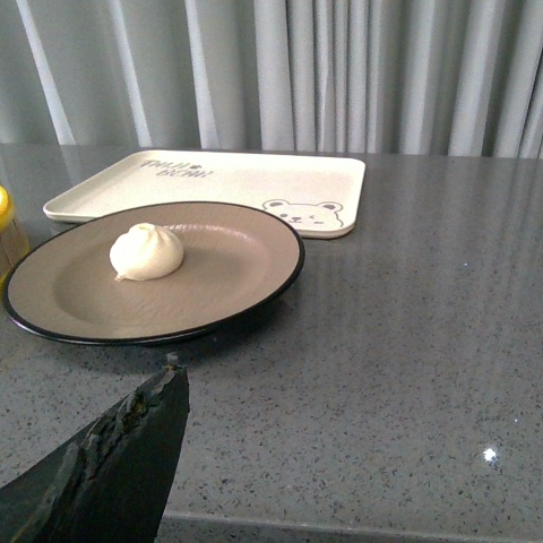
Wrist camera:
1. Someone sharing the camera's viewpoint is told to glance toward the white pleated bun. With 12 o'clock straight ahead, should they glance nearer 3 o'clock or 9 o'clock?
9 o'clock
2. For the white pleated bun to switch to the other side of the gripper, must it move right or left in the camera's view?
right
